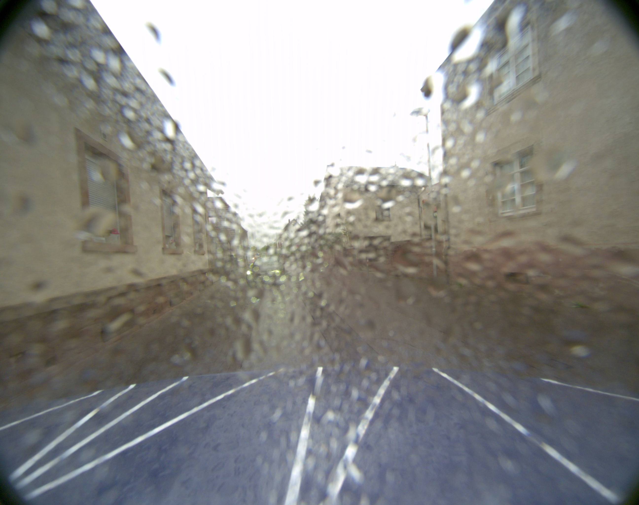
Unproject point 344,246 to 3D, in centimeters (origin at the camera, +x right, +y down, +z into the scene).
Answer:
(215, -77, 2049)

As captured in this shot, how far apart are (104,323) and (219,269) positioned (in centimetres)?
1457

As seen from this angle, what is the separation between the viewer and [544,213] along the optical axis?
4881mm

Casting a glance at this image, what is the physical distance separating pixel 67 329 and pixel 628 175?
919 centimetres

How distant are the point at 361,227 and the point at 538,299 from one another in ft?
44.8

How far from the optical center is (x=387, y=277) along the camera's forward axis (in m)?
11.5

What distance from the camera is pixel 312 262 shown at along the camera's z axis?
2746cm

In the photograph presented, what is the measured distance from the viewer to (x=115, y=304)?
4.39m

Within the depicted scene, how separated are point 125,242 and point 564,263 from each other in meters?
9.22

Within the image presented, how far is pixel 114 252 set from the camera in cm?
446

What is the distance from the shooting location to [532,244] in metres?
5.16

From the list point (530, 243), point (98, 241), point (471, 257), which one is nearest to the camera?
point (98, 241)

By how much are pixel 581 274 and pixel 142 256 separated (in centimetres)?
947

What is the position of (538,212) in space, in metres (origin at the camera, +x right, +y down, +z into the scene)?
(4.85, -0.94, 5.01)

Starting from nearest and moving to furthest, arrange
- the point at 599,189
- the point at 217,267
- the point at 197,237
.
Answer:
the point at 599,189 → the point at 197,237 → the point at 217,267

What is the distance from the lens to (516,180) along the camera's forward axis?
5627 mm

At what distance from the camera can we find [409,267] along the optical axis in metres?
9.86

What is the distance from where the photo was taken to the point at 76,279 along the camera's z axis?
11.9ft

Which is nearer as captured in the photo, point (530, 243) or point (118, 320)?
point (118, 320)

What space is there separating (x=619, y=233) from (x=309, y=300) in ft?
23.3

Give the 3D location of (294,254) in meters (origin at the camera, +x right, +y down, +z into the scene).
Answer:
(-5.11, -0.09, 43.63)

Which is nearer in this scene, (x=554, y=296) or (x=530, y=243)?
(x=554, y=296)

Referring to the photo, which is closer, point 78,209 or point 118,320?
point 78,209
